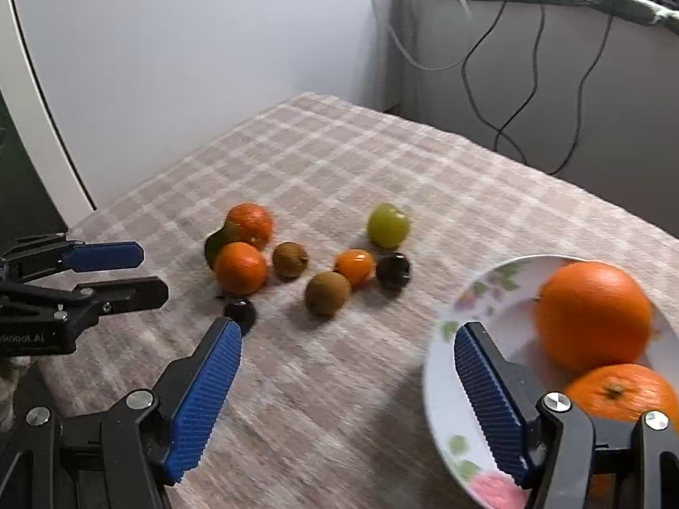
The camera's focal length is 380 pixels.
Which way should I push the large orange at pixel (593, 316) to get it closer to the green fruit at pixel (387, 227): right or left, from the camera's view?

left

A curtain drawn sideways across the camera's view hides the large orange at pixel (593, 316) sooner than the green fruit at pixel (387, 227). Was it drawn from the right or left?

right

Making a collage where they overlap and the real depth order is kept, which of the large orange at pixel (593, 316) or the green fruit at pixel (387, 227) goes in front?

the large orange

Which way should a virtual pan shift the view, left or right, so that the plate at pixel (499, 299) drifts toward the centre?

right

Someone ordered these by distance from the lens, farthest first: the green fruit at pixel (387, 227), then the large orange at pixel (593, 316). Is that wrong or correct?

correct

